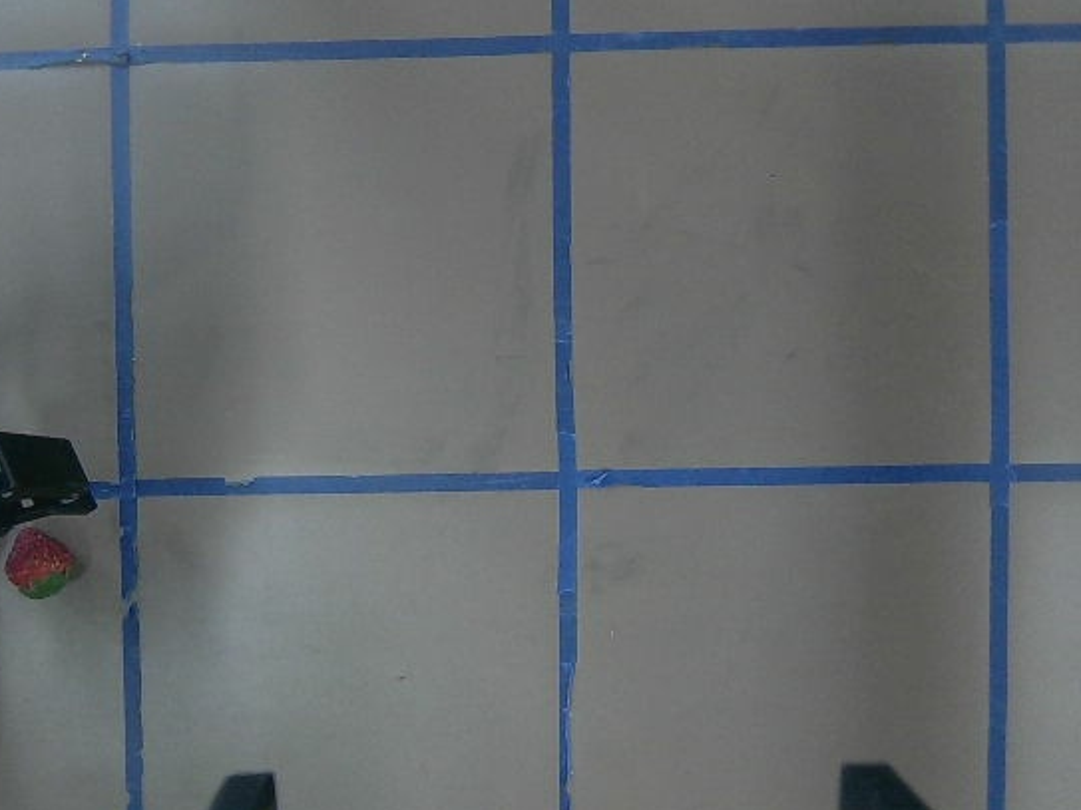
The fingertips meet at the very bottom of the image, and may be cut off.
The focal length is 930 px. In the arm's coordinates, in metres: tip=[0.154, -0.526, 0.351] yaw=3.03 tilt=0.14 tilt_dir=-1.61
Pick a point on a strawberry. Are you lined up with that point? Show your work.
Strawberry: pixel (38, 564)
Where the gripper would land: (518, 583)
Error right in the picture ≈ -0.252 m
Error up in the picture ≈ 0.017 m
Picture right, in the arm's axes = (cos(yaw), sin(yaw)) = (cos(3.03), sin(3.03)) = (-0.994, 0.111)
Picture up, in the arm's axes = (-sin(yaw), cos(yaw)) = (-0.111, -0.994)
Move = error right · picture right + error up · picture up = -0.252 · (-0.994, 0.111) + 0.017 · (-0.111, -0.994) = (0.249, -0.045) m
New position = tip + move = (0.154, -0.526) + (0.249, -0.045) = (0.403, -0.571) m
Distance to move = √(0.249² + (-0.045)²) = 0.253 m
Lined up (within 0.02 m)? 0.253 ≥ 0.02, so no
